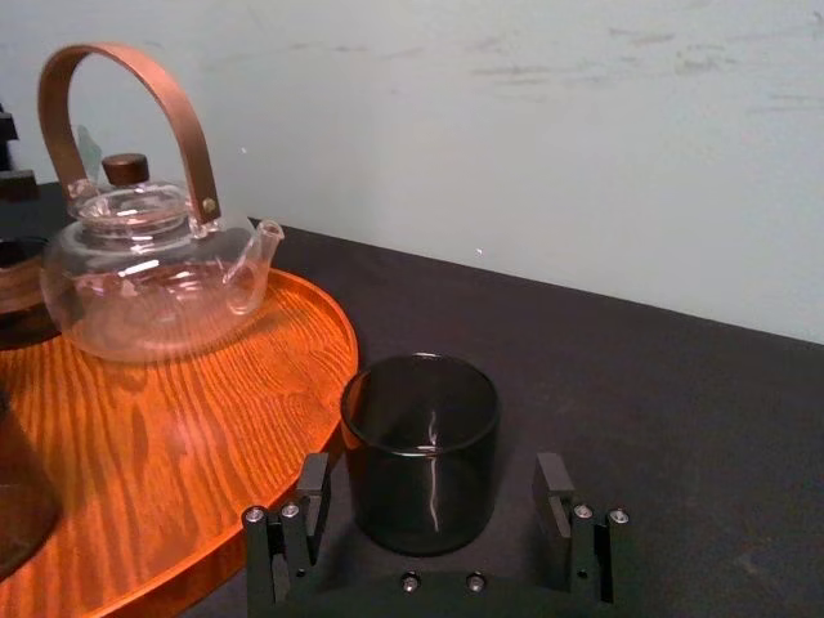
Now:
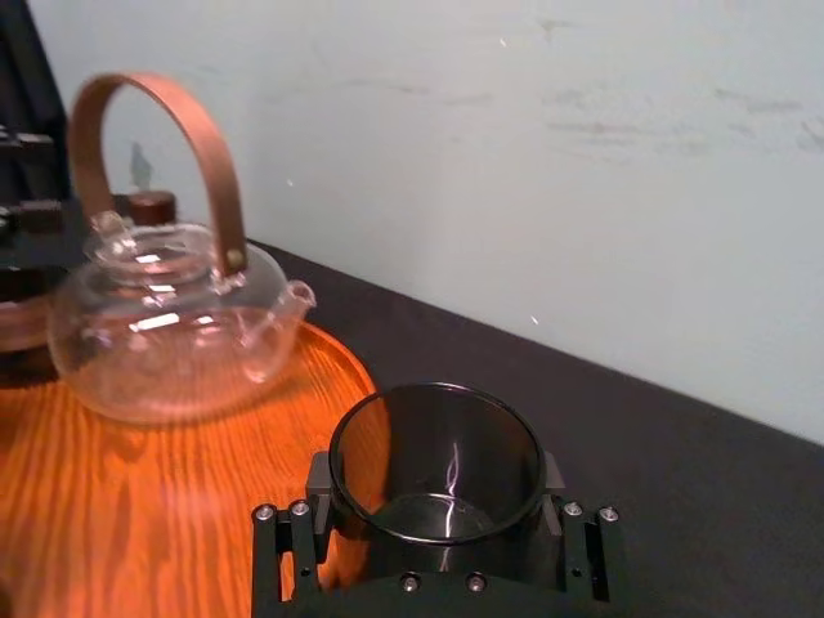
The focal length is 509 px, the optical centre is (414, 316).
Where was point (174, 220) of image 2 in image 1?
[146, 180]
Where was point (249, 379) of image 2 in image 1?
[232, 313]
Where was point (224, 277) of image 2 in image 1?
[201, 224]
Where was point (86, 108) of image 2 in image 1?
[54, 80]
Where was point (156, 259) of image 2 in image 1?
[135, 212]
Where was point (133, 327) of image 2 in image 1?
[122, 275]
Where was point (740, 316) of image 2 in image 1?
[646, 222]
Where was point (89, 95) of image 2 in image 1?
[57, 68]
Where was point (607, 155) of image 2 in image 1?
[525, 93]
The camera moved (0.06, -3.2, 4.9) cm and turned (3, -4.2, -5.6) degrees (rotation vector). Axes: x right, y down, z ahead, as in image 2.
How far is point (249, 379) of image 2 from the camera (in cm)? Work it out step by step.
Match in image 1: (232, 313)
Lens distortion: small
Corrected for the turn = (232, 313) rotated by (-3, 4.2, 5.6) degrees = (273, 324)
Shift in y = 324 - 379 = -55 px
Pixels from centre = 324 - 316 = 8 px
Depth = (focal length × move down - pixels from centre × move ahead) / shift = (509 × (-3.2) - 8 × 4.9) / (-55) = (-1628.8 - 39.2) / (-55) = -1668 / (-55) = 30.3 cm
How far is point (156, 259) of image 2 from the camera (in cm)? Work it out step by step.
Match in image 1: (135, 212)
Lens distortion: small
Corrected for the turn = (135, 212) rotated by (-3, 4.2, 5.6) degrees = (194, 219)
Shift in y = 219 - 259 = -40 px
Pixels from centre = 219 - 316 = -97 px
Depth = (focal length × move down - pixels from centre × move ahead) / shift = (509 × (-3.2) - (-97) × 4.9) / (-40) = (-1628.8 - (-475.3)) / (-40) = -1153.5 / (-40) = 28.8 cm
